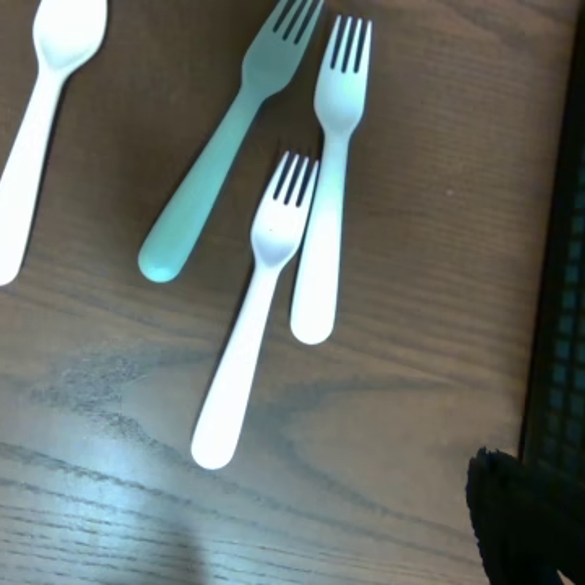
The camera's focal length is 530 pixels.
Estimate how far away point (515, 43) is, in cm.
27.6
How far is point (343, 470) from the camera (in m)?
0.273
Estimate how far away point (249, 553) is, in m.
0.271
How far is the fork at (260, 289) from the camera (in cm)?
26.7
